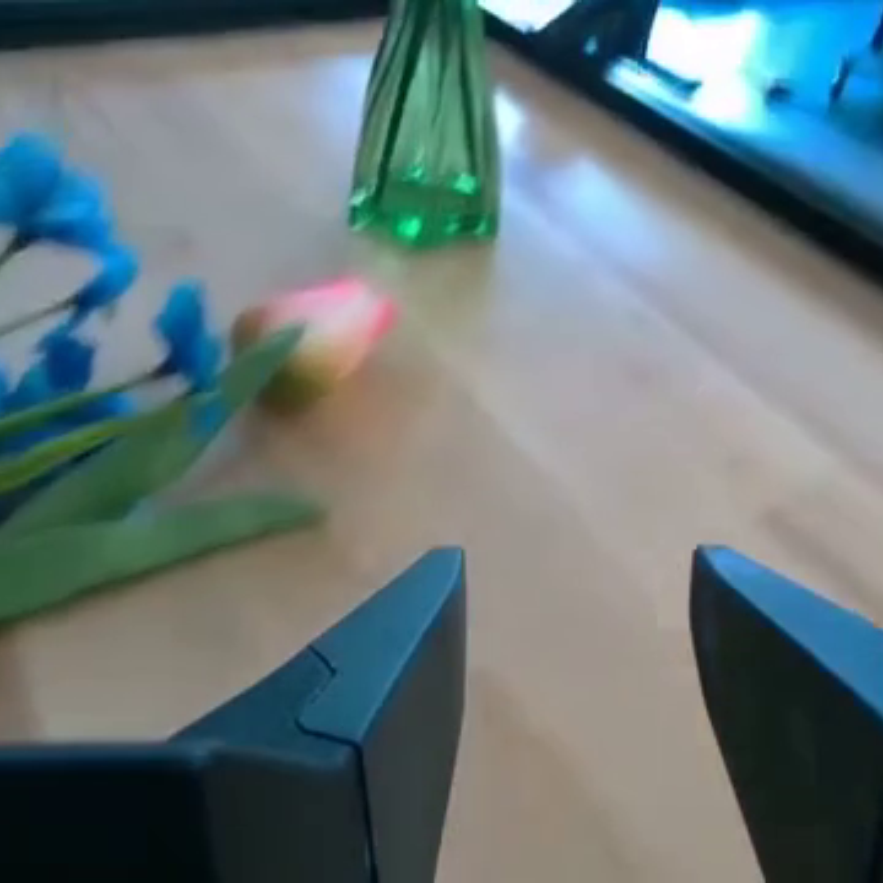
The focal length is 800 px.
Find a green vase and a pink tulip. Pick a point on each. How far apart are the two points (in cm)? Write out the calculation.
Green vase: pixel (428, 163), depth ≈ 29.4 cm
Pink tulip: pixel (344, 315), depth ≈ 22.7 cm
Difference in the image plane ≈ 6.9 cm
Depth difference = 29.4 - 22.7 = 6.7 cm
Total distance = sqrt(difference in the image plane^2 + depth difference^2) = sqrt(6.9^2 + 6.7^2) = 9.6 cm
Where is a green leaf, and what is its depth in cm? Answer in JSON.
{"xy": [18, 575], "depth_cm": 17.2}
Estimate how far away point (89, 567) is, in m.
0.179
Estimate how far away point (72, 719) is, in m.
0.161
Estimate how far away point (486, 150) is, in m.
0.299
